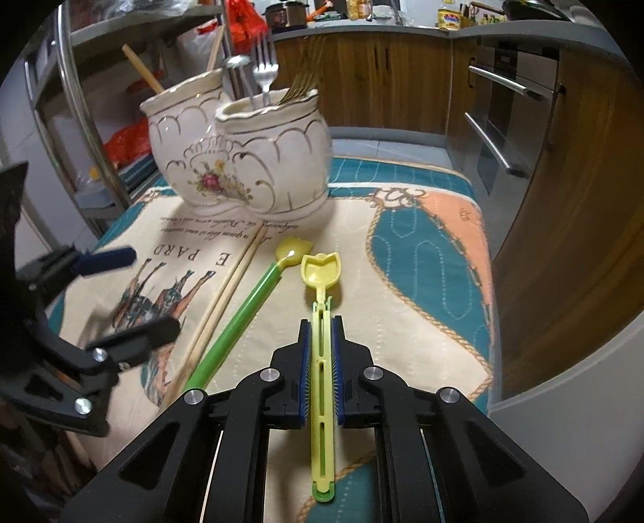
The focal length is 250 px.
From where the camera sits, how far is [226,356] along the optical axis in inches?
5.26

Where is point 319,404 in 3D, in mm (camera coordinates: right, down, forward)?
(-1, 62, 99)

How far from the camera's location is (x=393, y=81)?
1094mm

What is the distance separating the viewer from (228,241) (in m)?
0.200

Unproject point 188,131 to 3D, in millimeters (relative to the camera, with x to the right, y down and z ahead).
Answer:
(-107, -107, 155)

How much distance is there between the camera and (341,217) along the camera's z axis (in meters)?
0.203

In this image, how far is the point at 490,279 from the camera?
153 millimetres

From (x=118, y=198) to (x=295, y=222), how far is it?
45.3cm

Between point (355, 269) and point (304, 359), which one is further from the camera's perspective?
point (355, 269)

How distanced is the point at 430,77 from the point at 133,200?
149.7cm

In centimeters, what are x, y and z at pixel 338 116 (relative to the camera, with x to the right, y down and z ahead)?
(9.8, -95.0, 136.9)

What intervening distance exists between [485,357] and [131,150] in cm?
73.2

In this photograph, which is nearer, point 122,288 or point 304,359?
point 304,359

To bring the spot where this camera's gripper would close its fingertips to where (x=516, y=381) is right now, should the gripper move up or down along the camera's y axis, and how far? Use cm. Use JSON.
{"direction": "down", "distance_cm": 20.6}

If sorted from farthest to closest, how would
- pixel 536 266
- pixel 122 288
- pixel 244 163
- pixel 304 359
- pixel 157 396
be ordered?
1. pixel 536 266
2. pixel 122 288
3. pixel 244 163
4. pixel 157 396
5. pixel 304 359

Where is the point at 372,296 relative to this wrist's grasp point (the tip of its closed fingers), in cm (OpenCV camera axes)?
(2.9, -1.8, 2.2)

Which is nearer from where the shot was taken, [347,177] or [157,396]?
[157,396]

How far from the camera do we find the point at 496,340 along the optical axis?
0.509m

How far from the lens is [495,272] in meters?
0.582

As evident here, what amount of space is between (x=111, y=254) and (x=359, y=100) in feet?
5.031

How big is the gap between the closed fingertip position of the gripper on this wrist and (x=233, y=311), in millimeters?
66

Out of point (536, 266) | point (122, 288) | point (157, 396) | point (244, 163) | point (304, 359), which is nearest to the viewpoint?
point (304, 359)

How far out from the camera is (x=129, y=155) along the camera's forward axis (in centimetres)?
42.5

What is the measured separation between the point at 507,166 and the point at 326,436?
2.134ft

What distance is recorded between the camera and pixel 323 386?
0.105 metres

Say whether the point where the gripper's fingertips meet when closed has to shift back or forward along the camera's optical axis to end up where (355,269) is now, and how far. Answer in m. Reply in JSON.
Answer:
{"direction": "forward", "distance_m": 0.037}

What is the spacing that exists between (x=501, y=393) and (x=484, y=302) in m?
0.488
